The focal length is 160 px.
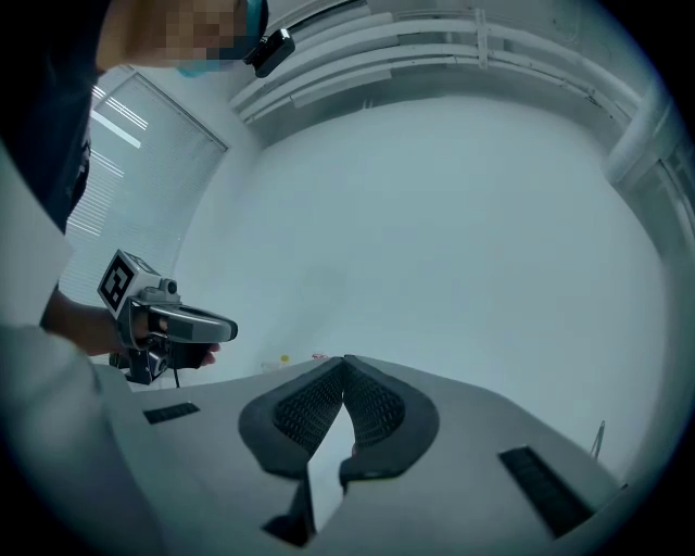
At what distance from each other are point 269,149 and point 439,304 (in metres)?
1.95

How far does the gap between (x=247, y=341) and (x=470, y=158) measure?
1.48 m

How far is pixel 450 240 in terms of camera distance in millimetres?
570

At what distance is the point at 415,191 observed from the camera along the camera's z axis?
0.67 metres

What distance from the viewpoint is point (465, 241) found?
1.799 ft

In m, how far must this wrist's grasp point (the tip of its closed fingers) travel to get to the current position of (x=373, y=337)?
0.51

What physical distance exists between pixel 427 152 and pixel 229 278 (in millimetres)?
1389

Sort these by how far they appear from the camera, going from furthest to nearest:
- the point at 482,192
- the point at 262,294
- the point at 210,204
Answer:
the point at 210,204, the point at 262,294, the point at 482,192

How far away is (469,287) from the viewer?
20.05 inches

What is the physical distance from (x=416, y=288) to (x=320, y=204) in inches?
24.76

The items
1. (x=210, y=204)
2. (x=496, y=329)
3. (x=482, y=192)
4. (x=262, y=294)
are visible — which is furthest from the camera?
(x=210, y=204)

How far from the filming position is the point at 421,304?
556mm

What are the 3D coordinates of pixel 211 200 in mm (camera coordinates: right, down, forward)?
(-1110, -609, 1042)

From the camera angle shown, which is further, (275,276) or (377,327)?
(275,276)

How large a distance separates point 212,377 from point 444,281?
1353mm

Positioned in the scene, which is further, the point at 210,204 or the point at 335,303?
the point at 210,204

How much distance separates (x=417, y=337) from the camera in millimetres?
532

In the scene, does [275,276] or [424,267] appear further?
[275,276]

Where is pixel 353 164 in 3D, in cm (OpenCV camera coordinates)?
(3.5, -63.2, 83.4)

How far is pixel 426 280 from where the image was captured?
56.8cm

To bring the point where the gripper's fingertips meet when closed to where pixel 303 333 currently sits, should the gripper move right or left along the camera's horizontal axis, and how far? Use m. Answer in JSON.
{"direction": "left", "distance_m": 0.177}

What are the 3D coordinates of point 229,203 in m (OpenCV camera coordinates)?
(-1.041, -0.632, 1.202)

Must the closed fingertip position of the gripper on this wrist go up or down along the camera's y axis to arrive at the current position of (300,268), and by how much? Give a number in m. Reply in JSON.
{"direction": "up", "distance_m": 0.082}

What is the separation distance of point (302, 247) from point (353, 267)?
294mm

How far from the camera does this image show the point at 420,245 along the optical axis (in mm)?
604

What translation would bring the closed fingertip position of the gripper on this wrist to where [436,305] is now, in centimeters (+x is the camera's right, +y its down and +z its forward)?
(32.3, 5.7, 43.2)

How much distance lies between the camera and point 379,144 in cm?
81.1
